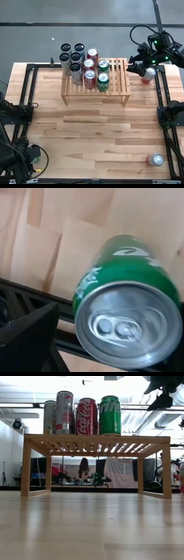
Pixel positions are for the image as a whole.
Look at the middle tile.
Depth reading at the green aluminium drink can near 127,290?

0.079 meters.

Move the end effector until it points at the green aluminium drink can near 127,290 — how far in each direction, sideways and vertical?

Right: 0.001 meters, then up: 0.024 meters.

